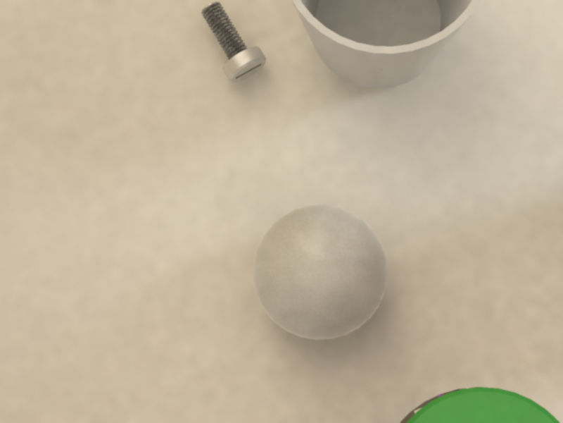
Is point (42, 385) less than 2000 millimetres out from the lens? Yep.
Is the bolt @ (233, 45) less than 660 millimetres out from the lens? Nope.
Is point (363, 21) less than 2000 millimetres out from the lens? Yep.
